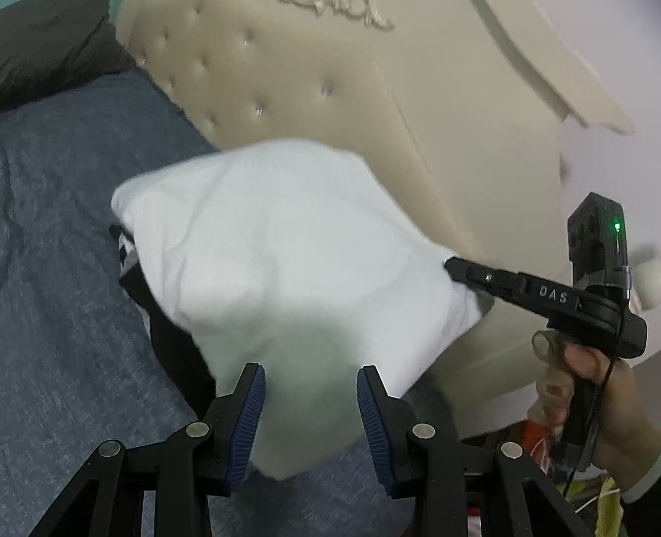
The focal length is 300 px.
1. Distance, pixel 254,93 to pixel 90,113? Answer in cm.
39 centimeters
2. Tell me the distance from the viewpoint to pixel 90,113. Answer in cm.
44 centimeters
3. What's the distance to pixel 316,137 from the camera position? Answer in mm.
425 millimeters
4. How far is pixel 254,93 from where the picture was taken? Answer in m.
0.45 meters
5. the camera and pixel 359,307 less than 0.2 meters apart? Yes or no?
yes
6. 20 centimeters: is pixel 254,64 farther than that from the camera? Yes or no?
yes
